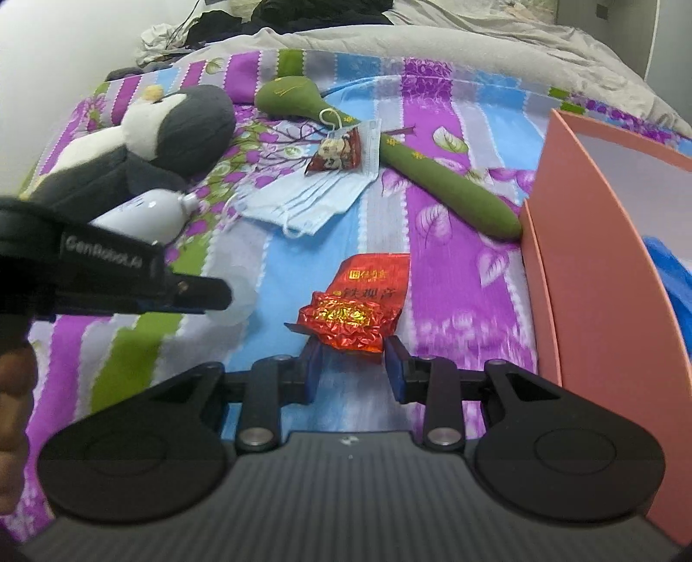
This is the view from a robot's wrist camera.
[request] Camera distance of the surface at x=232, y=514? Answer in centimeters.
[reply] 3.5 cm
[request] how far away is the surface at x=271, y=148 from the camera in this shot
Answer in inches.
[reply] 14.8 in
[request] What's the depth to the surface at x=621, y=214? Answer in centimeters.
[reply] 10.1 cm
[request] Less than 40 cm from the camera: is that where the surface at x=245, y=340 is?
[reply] yes
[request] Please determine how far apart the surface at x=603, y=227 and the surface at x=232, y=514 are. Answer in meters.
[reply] 0.170 m
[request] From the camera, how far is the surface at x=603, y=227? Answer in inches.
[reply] 4.6 in
